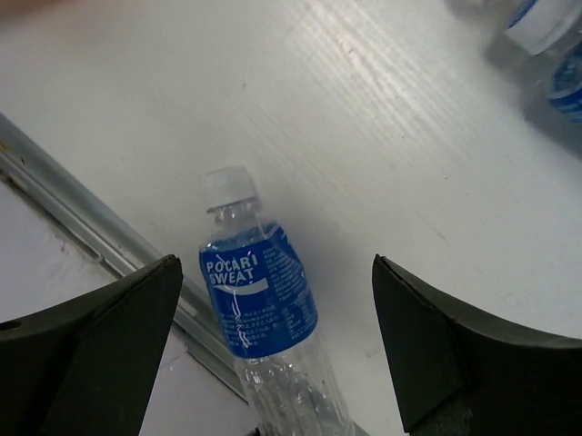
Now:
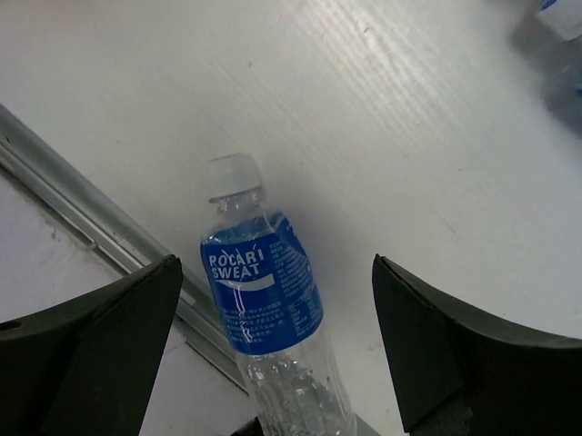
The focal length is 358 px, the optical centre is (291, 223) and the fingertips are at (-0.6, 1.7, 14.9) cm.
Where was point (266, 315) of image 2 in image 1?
[261, 318]
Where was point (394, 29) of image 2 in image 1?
[376, 49]
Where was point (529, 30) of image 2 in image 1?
[502, 47]
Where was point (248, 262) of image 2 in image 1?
[242, 267]
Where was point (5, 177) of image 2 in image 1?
[19, 195]
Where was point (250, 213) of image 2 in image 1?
[245, 222]
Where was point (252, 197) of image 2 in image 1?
[247, 207]
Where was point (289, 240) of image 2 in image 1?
[283, 247]
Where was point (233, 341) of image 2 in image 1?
[230, 345]
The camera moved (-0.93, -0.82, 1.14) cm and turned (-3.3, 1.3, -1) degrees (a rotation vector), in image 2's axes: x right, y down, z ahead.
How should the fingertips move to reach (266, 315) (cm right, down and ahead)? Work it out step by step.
Match in image 1: (261, 318)
Lens distortion: small
With the camera's turn undone = (261, 318) rotated by (3.3, -1.3, 1) degrees = (252, 296)
Parallax in y = 296 - 315 = -19 px
Pixels from centre = 296 - 223 = 73 px
Depth = (focal length × move down - pixels from centre × move ahead) / parallax = (358 × (-0.82) - 73 × 1.14) / (-19) = (-293.56 - 83.22) / (-19) = -376.78 / (-19) = 19.8 cm
Right of the camera = (x - centre x) × depth / focal length = (266 - 291) × 19.8 / 358 = -1.4 cm
Down from the camera = (y - centre y) × depth / focal length = (315 - 223) × 19.8 / 358 = 5.1 cm
Offset = (right, down, depth) - fingertips = (-1.4, 5.1, 19.8) - (-0.6, 1.7, 14.9) = (-0.8, 3.4, 4.9) cm
Between the fingers? no
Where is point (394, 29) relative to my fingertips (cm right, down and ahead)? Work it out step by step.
Match in image 1: (376, 49)
Lens distortion: small
With the camera's turn undone = (376, 49) rotated by (3.3, -1.3, 1) degrees = (373, 25)
Parallax in x = 373 - 394 = -21 px
Pixels from centre = 373 - 291 = 82 px
Depth = (focal length × move right - pixels from centre × move ahead) / parallax = (358 × (-0.93) - 82 × 1.14) / (-21) = (-332.94 - 93.48) / (-21) = -426.42 / (-21) = 20.3 cm
Right of the camera ≈ 5.9 cm
Down from the camera ≈ -11.2 cm
Offset = (right, down, depth) - fingertips = (5.9, -11.2, 20.3) - (-0.6, 1.7, 14.9) = (6.5, -12.9, 5.4) cm
Between the fingers? no
